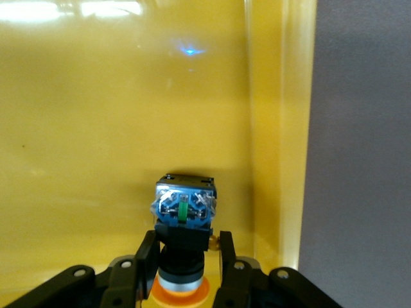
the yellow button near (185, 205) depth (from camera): 14.8 cm
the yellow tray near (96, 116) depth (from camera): 14.9 cm
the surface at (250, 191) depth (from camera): 17.6 cm
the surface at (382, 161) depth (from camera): 16.7 cm
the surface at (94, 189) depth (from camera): 17.1 cm
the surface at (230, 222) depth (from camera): 18.7 cm
